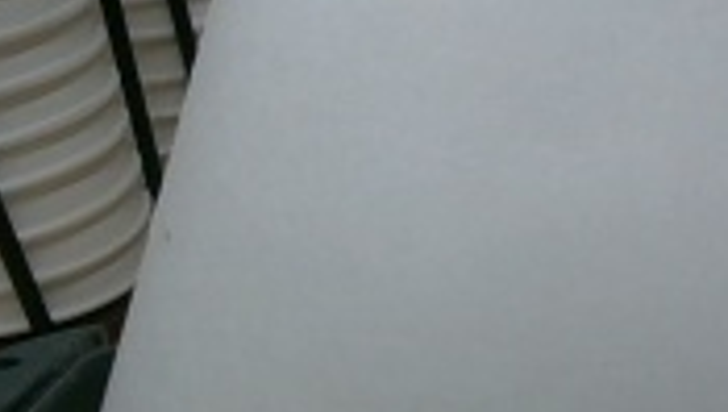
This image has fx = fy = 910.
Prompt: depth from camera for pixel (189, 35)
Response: Around 333 mm

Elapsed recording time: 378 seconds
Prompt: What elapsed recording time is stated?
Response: 378 seconds

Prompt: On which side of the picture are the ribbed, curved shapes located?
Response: The ribbed, curved shapes are located on the left side.

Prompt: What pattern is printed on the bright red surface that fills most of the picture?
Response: The surface is plain pale grey, not red.

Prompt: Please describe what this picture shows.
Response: A plain, pale grey surface fills most of the picture, with cream-coloured ribbed or stacked items behind black bars at the left and something dark in the lower left corner.

